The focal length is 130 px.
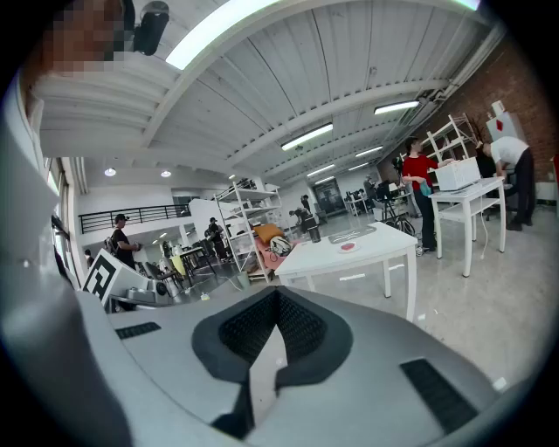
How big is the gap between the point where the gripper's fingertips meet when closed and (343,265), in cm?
67.2

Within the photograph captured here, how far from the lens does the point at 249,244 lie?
2.588m

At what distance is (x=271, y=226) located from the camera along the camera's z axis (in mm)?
2711

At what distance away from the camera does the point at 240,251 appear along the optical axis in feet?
8.845

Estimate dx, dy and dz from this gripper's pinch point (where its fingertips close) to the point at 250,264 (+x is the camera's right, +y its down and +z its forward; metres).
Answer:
(-0.596, 0.903, 2.666)

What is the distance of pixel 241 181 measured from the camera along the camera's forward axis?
24.590 feet

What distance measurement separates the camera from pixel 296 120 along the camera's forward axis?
7.482ft

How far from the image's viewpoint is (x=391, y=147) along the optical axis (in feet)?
14.255

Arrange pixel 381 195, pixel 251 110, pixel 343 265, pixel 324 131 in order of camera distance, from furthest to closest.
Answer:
pixel 381 195
pixel 324 131
pixel 251 110
pixel 343 265

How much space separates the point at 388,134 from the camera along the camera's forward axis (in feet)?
11.455

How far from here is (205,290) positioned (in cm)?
211.6

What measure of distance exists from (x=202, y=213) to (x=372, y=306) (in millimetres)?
7816

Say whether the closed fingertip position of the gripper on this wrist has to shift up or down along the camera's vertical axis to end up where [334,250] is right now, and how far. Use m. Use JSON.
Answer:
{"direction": "down", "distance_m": 0.136}

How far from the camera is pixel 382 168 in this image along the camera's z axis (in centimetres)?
537.9

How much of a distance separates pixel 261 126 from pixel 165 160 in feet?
6.737

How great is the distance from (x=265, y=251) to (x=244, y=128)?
7.834ft

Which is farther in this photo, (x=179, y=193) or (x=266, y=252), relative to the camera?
(x=179, y=193)

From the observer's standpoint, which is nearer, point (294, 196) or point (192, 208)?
point (294, 196)

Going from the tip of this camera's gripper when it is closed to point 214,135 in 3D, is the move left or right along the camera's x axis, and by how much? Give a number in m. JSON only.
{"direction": "left", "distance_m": 1.202}

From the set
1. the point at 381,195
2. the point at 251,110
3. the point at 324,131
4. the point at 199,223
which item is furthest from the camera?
the point at 199,223

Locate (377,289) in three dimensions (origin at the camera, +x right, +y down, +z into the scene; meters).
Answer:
(1.097, 0.749, 1.150)

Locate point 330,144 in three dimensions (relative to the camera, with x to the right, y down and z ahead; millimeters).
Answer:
(1771, -2585, 3894)

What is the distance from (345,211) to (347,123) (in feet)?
14.116

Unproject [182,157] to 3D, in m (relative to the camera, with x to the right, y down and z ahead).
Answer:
(-1.969, -1.314, 2.210)

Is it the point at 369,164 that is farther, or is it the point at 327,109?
the point at 369,164

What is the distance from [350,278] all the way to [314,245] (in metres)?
1.031

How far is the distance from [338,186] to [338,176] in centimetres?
47.9
